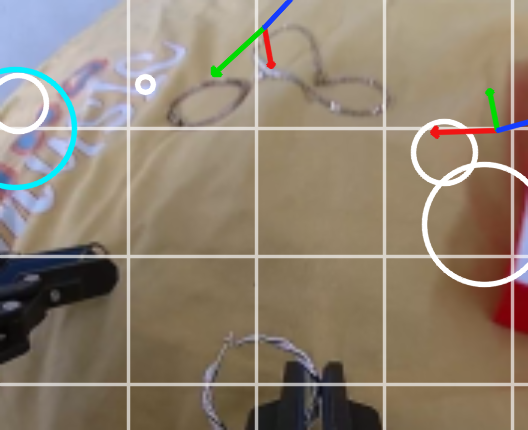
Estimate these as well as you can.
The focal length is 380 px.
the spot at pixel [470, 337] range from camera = 12.5 centimeters
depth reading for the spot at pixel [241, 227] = 19.6 centimeters
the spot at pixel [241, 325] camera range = 16.1 centimeters
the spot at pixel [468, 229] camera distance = 15.2 centimeters
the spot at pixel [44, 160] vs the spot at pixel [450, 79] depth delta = 10.7 centimeters
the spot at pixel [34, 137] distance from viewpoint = 37.9 centimeters
